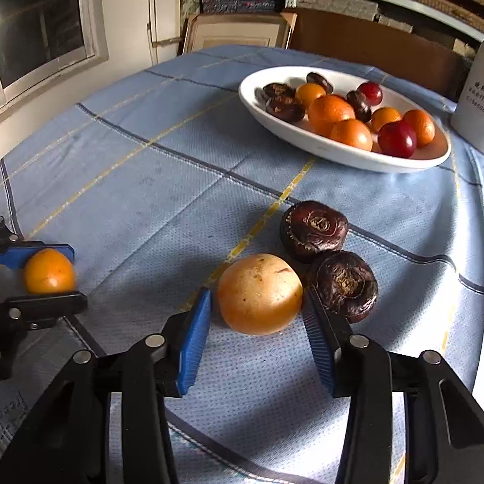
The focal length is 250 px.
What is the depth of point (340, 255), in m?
0.134
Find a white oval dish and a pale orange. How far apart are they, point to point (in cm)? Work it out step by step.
White oval dish: pixel (339, 155), depth ≈ 18.8 cm
Pale orange: pixel (259, 294), depth ≈ 10.9 cm
Difference across the image ≈ 10.7 cm
Depth difference = 18.8 − 10.9 = 7.9 cm
Straight-line distance = √(difference across the image² + depth difference²) = √(10.7² + 7.9²) = 13.3 cm
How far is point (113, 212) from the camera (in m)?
0.177
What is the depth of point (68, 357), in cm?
10.2
